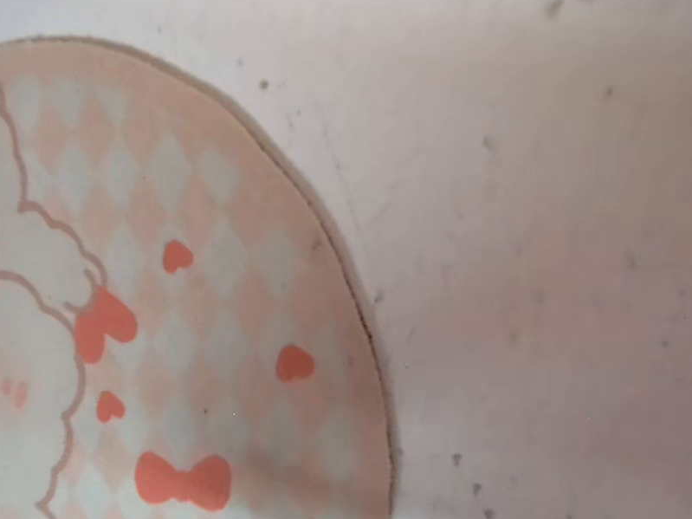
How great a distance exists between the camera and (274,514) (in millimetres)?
124

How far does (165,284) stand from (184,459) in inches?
1.52

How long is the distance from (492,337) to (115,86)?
99 millimetres

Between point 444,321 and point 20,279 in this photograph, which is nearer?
point 444,321

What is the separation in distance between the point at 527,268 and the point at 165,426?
8.6cm

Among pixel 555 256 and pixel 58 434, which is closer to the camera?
pixel 555 256

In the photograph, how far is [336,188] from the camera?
0.405 feet

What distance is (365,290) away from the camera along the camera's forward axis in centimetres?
12.1

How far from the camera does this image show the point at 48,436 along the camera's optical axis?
14.0 centimetres

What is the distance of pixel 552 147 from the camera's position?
113 millimetres

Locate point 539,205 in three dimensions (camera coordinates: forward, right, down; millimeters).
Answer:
(113, 35, -8)

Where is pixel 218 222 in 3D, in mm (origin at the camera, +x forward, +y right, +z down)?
(129, -29, -7)

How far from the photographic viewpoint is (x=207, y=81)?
5.18 inches

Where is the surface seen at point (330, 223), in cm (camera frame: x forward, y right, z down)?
(12.4, -0.4, -0.6)

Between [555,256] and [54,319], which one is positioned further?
[54,319]

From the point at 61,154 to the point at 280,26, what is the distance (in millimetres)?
60

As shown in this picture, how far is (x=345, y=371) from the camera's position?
0.121m

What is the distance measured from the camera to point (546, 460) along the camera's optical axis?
4.35 inches

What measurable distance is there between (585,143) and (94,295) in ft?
0.359

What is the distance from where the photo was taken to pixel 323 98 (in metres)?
0.125

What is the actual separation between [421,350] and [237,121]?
60 mm
